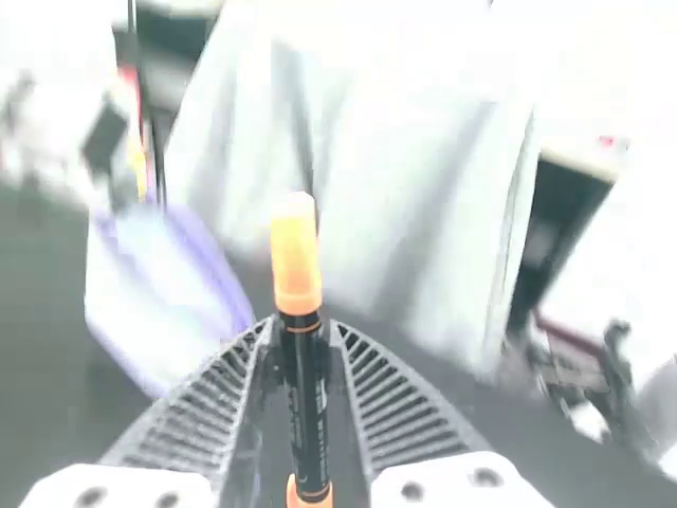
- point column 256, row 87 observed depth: 23.1 in
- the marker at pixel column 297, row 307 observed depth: 4.6 in
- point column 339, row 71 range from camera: 22.4 in
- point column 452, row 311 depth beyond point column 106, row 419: 8.0 in
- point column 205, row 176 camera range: 24.1 in
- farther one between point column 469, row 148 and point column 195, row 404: Point column 469, row 148
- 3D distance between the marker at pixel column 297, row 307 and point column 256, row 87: 20.4 in
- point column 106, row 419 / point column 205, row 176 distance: 12.9 in
